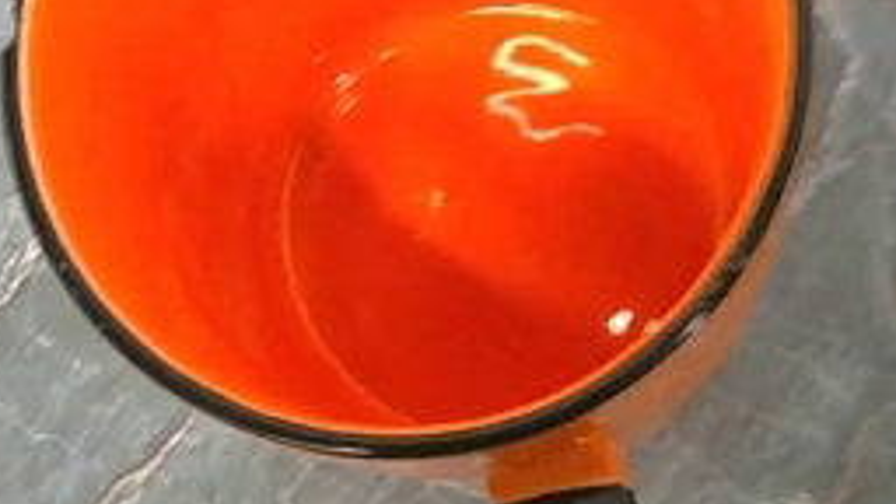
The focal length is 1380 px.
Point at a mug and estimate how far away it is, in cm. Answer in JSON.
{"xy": [407, 54], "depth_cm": 21.9}
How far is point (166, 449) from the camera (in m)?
0.23
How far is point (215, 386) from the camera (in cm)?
14.1
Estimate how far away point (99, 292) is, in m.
0.14
